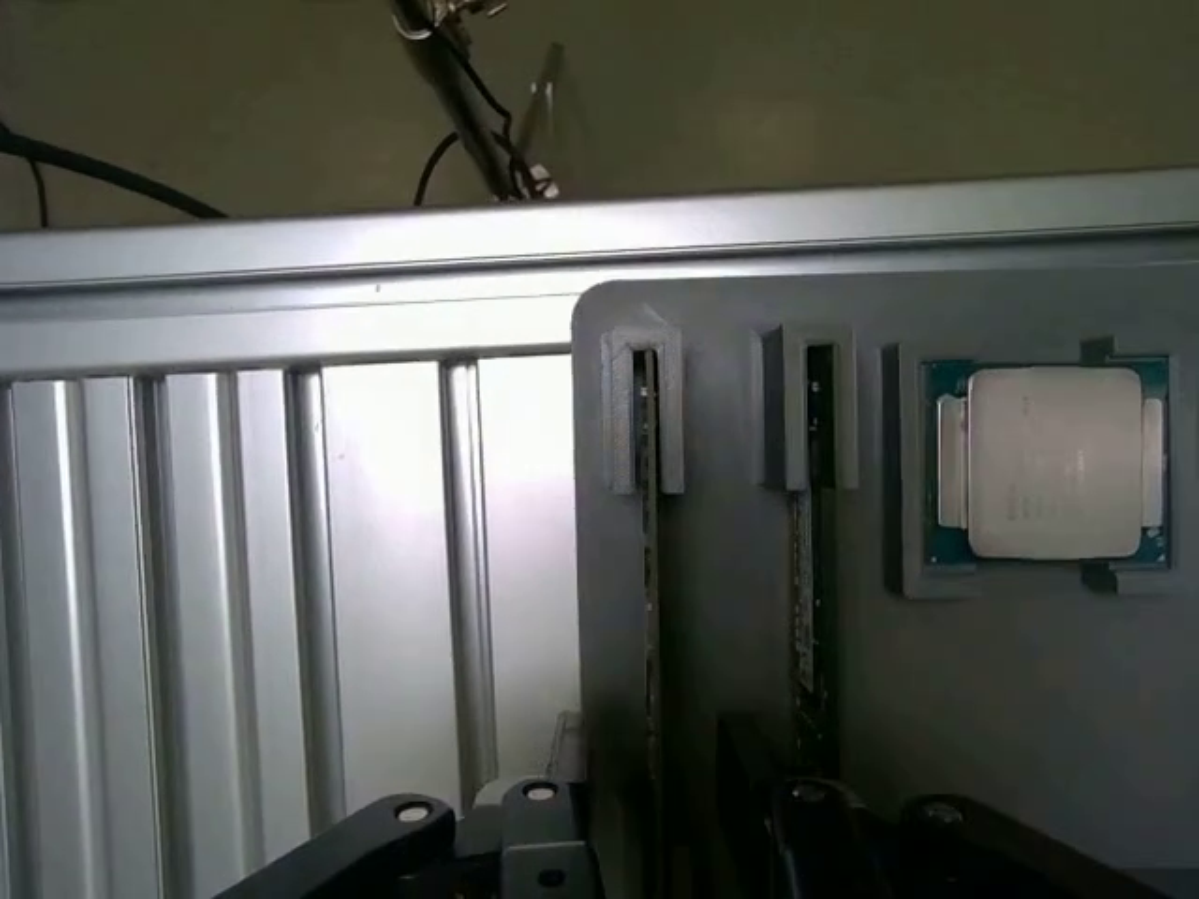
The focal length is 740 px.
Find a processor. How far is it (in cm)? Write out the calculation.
Pixel: (1055, 463)
Endpoints: (930, 462), (1166, 462)
Size in the image = 1166 - 930 = 236 px
Physical size: about 5.2 cm
Distance = focal length * physical size / size in the image = 740 * 5.2 / 236 = 16.3 cm
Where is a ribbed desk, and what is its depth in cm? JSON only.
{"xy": [244, 562], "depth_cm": 18.9}
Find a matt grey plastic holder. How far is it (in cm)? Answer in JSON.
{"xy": [752, 620], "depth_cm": 17.5}
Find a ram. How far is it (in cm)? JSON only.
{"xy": [651, 562], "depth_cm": 15.5}
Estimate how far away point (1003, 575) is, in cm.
17.3
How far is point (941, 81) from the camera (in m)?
1.036
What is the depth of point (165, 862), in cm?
18.9
